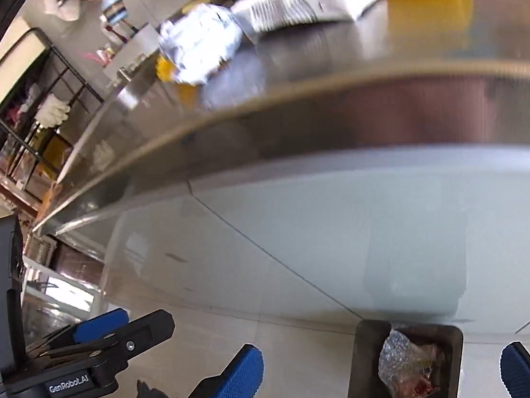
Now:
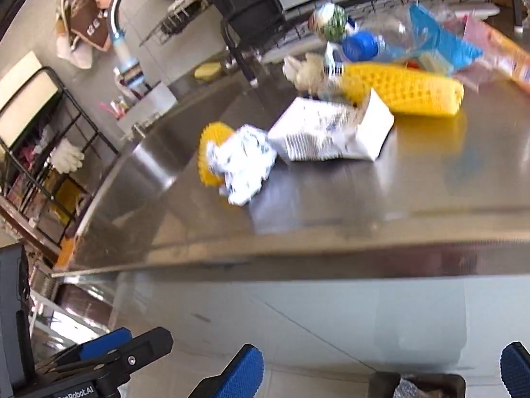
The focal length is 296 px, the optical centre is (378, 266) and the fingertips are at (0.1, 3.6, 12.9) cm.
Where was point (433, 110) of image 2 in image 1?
out of view
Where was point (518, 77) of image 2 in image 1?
out of view
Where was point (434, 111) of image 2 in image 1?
out of view
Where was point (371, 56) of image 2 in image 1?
out of view
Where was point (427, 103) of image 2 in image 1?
out of view
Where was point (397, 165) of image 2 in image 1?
[386, 37]
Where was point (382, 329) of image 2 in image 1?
[372, 273]
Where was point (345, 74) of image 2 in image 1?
out of view
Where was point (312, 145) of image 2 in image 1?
[280, 7]
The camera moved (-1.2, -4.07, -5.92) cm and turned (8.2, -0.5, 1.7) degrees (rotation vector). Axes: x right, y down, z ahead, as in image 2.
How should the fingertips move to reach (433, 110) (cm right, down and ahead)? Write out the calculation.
In image 1: out of view, so can't triangulate
Depth: about 18.8 cm
Right of the camera: about 3.9 cm
Down from the camera: about -11.1 cm
From the fingertips = (right, down, depth) - fingertips = (3.9, -11.1, 18.8) - (0.1, 3.6, 12.9) = (3.8, -14.7, 5.9) cm
Between the fingers? no
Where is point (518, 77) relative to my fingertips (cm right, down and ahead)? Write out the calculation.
In image 1: out of view, so can't triangulate
Depth: about 19.0 cm
Right of the camera: about 11.7 cm
Down from the camera: about -15.8 cm
From the fingertips = (right, down, depth) - fingertips = (11.7, -15.8, 19.0) - (0.1, 3.6, 12.9) = (11.6, -19.4, 6.1) cm
Between the fingers? no
